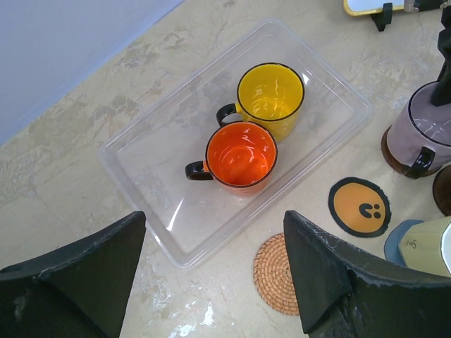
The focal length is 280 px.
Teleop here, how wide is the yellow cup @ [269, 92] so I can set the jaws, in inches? 4 in.
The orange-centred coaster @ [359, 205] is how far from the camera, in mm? 393 mm.
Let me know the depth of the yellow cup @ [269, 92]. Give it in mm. 421 mm.
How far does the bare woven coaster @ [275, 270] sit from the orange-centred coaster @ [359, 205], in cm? 15 cm.
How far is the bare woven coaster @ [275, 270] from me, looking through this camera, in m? 0.38 m.
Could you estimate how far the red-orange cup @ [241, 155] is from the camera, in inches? 16 in.
